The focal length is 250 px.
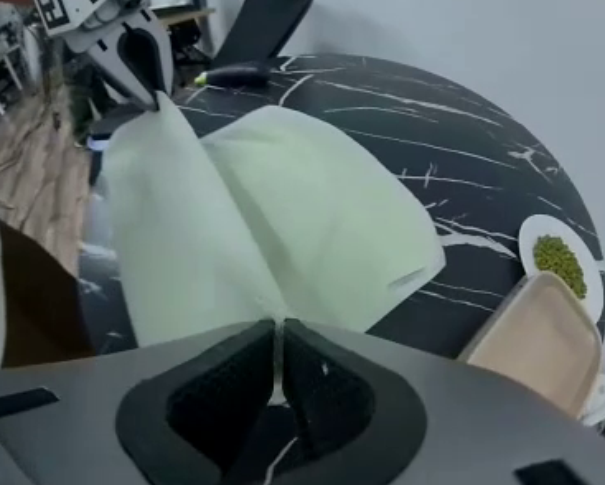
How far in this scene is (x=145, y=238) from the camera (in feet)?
0.648

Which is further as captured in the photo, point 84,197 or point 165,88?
point 84,197

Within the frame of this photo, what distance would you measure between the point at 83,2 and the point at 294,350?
0.318 meters

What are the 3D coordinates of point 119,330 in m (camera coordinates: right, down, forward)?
(-0.158, 0.084, 0.186)

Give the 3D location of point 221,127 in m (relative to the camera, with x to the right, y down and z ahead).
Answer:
(-0.122, -0.173, 0.338)

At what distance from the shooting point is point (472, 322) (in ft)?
0.689

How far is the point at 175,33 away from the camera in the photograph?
1.589m

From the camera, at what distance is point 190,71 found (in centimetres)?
189.6

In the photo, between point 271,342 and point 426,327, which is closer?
point 271,342

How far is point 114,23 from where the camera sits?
0.484ft

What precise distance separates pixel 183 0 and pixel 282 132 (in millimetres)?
1262

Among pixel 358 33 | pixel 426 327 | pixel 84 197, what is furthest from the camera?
pixel 84 197

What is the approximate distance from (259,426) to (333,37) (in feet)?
3.798

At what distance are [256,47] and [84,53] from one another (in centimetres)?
63.3

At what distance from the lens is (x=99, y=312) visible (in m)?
0.191

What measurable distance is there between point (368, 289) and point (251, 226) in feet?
0.410

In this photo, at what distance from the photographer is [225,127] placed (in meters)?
0.332

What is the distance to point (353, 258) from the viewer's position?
0.233 m

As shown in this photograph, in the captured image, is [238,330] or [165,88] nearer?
[238,330]

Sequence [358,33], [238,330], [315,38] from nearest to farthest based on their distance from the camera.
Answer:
[238,330], [358,33], [315,38]

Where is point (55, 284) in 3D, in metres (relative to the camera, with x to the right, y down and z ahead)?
(-0.377, 0.082, 0.283)

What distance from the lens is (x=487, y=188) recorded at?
0.299m

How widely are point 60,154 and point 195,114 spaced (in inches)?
73.52
